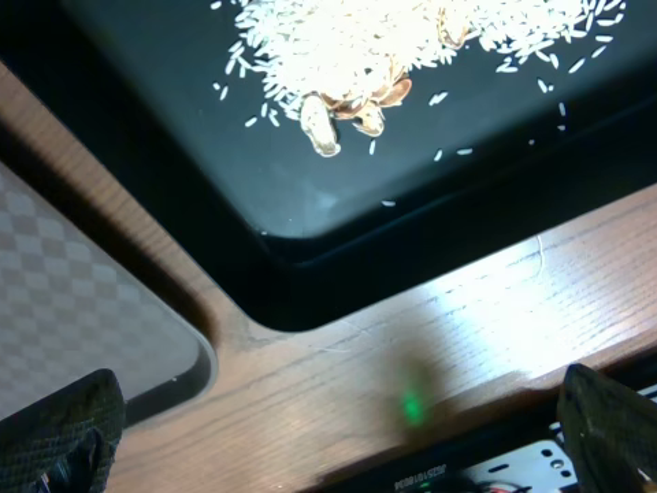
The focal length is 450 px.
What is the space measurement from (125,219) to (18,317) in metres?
0.106

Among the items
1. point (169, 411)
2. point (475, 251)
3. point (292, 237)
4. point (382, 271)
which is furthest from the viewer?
point (169, 411)

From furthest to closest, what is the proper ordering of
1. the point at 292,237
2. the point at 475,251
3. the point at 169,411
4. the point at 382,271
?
the point at 169,411 > the point at 292,237 > the point at 382,271 > the point at 475,251

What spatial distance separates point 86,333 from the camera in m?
0.275

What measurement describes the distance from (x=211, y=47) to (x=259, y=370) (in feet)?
0.661

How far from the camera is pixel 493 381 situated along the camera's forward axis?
0.987ft

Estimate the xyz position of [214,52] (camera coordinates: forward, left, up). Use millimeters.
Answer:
(178, 46, 78)

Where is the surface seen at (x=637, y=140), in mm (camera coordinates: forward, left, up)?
(180, -127, 44)

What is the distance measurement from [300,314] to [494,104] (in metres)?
0.130

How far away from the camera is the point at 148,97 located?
0.618 feet

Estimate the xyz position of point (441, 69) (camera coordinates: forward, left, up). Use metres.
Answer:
(0.180, -0.046, 0.072)

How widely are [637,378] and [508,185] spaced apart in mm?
182

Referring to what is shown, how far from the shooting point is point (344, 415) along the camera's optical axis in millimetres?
324

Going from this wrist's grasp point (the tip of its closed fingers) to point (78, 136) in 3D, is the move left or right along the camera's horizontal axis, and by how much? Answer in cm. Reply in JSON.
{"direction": "left", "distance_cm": 8.9}

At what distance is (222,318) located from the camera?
0.269 metres

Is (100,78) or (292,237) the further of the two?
(292,237)

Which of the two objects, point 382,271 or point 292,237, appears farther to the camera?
point 292,237

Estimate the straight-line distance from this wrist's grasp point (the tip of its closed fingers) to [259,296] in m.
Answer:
0.126

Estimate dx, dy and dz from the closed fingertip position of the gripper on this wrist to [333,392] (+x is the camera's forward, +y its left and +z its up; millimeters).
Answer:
(213, -3, -67)

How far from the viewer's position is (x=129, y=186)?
170 millimetres

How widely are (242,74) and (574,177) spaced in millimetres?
144

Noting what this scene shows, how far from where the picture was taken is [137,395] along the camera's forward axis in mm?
313

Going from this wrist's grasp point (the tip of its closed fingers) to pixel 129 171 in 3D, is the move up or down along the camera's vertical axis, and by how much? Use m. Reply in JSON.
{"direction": "up", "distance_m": 0.063}

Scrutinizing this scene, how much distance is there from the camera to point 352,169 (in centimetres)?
20.7

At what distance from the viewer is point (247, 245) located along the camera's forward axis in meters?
0.223

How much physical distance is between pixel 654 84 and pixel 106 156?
222 mm

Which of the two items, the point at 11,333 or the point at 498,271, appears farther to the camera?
the point at 11,333
